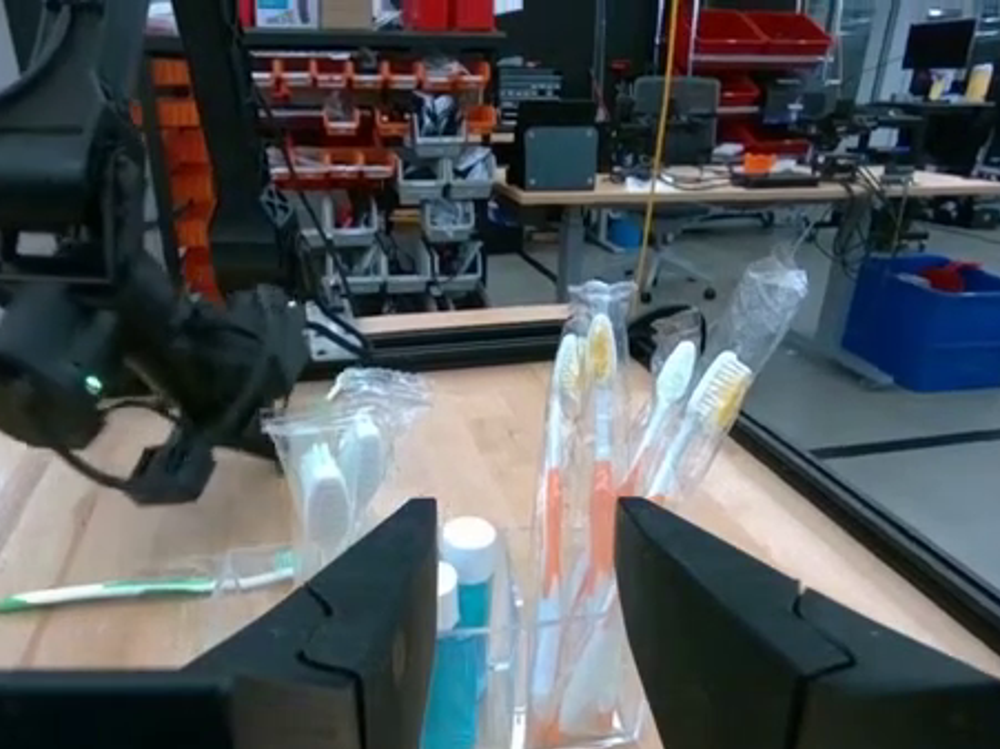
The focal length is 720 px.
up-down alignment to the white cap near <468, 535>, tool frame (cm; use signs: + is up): -10.4
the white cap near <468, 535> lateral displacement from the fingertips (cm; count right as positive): -0.7
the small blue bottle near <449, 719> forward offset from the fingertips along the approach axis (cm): 13.8
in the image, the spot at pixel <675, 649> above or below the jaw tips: below
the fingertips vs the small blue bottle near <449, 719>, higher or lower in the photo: higher
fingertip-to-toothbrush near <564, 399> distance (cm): 23.6
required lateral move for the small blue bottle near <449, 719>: left
